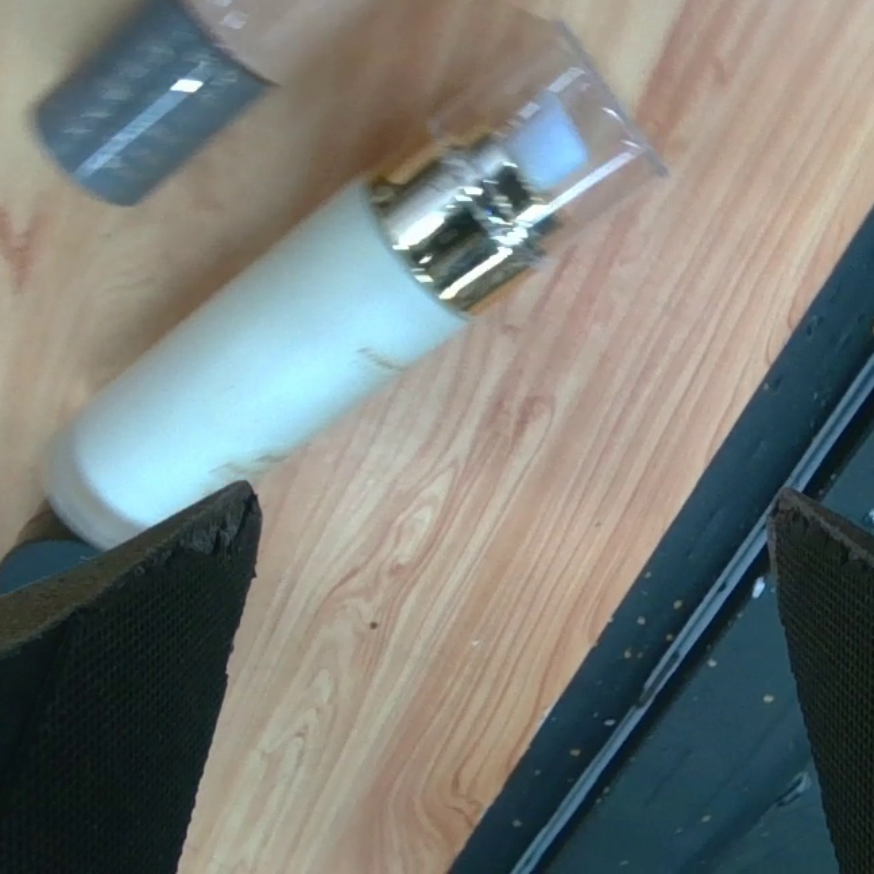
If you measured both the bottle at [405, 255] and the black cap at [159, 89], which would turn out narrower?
black cap

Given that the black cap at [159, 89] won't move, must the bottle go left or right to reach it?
left

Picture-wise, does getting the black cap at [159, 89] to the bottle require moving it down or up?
down

